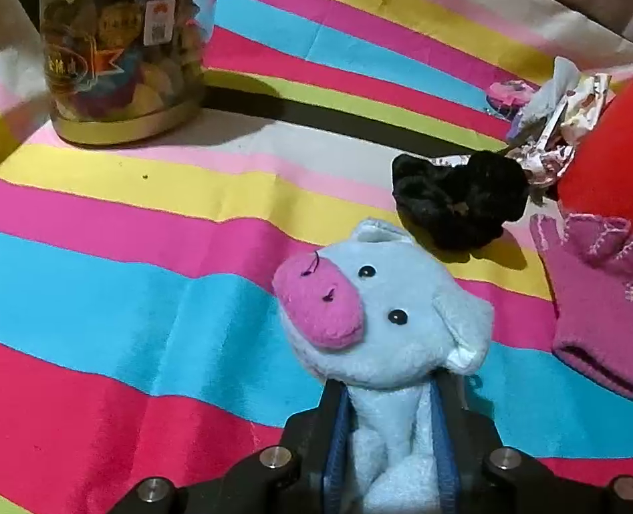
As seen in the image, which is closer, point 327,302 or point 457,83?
point 327,302

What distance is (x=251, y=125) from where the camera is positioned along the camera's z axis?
0.306m

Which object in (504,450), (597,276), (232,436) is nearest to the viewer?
(504,450)

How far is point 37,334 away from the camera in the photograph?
0.162 metres

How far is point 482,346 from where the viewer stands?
0.105 m

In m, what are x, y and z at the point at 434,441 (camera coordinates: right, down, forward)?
(0.028, 0.046, 0.093)

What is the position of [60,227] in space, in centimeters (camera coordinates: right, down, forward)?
(-15.1, -1.8, 20.7)

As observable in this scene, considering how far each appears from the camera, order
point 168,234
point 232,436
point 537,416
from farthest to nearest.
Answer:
point 168,234 > point 537,416 > point 232,436

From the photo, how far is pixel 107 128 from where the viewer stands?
0.823 feet

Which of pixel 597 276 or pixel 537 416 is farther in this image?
pixel 597 276

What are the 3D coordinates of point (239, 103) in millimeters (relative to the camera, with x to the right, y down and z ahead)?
(-69, -129, 330)

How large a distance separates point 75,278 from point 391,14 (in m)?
0.459

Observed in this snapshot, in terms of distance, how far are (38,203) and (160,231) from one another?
0.093 meters

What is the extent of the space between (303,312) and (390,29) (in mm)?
463

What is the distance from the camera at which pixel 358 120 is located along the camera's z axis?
13.51 inches

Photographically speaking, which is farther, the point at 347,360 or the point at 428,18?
the point at 428,18

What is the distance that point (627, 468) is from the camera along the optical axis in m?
0.153

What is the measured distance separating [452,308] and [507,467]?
0.052 m

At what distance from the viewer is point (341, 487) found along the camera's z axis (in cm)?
8.6

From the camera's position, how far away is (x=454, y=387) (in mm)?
100

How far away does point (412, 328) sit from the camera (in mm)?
109

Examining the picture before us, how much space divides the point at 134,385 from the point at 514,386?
7.08 inches

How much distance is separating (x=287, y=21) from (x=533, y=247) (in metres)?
0.373
